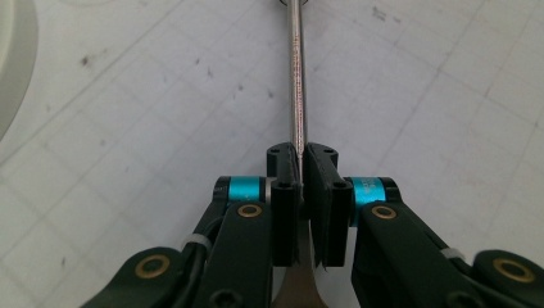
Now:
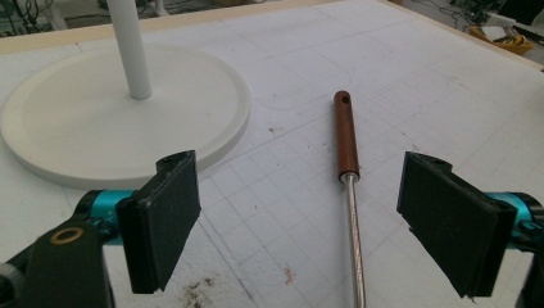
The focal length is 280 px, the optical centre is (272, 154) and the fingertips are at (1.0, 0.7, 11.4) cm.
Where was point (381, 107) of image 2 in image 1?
out of view
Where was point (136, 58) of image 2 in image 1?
out of view
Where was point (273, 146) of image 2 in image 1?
[92, 101]
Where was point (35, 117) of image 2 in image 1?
out of view
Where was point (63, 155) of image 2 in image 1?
out of view
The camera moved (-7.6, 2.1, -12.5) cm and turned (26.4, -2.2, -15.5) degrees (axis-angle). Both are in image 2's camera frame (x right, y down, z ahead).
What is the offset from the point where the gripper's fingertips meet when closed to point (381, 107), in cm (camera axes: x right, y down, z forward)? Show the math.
In image 1: out of view, so can't triangulate
Depth ≈ 32.3 cm
Right of the camera = (x − centre x) × depth ÷ focal length = (381 − 272) × 32.3 ÷ 280 = 12.6 cm
Down from the camera = (y − centre y) × depth ÷ focal length = (107 − 154) × 32.3 ÷ 280 = -5.4 cm
From the fingertips = (right, down, depth) − fingertips = (12.6, -5.4, 32.3) − (1.0, 0.7, 11.4) = (11.6, -6.1, 20.9) cm
Between the fingers? no
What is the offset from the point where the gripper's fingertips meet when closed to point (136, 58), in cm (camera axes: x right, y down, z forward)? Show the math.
In image 1: out of view, so can't triangulate
Depth ≈ 23.4 cm
Right of the camera ≈ -11.5 cm
Down from the camera ≈ -8.1 cm
From the fingertips = (right, down, depth) − fingertips = (-11.5, -8.1, 23.4) − (1.0, 0.7, 11.4) = (-12.5, -8.8, 12.0) cm
Between the fingers? no
